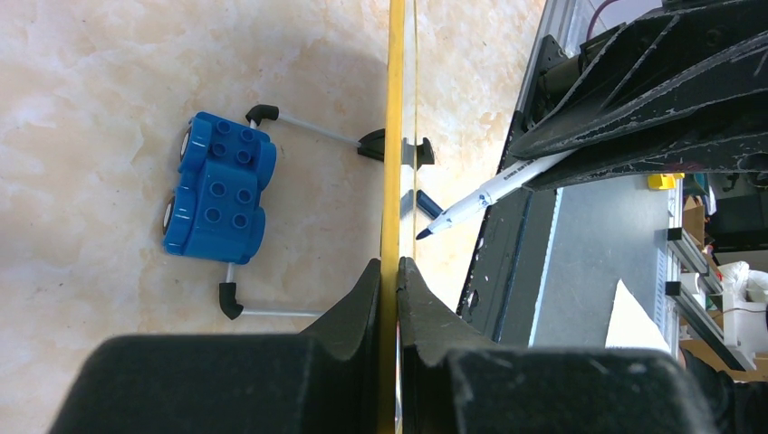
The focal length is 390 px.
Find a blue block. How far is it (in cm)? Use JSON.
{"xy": [215, 221], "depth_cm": 23.3}
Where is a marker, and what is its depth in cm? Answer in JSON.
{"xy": [526, 169], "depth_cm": 16.6}
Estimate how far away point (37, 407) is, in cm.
20.0
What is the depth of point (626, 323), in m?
0.625
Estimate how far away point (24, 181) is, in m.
0.209
